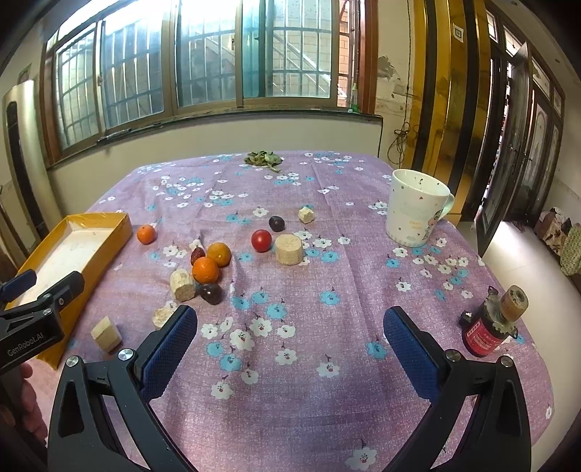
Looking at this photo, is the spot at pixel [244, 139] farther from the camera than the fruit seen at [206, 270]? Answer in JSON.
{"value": true}
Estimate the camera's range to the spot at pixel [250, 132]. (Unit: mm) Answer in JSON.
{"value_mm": 1229}
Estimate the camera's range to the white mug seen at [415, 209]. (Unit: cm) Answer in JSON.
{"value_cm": 28.3}
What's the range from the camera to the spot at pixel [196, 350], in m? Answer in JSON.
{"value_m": 0.195}
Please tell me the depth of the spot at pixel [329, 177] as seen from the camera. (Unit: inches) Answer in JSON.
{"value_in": 21.6}
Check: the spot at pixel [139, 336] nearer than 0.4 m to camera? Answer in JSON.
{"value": true}
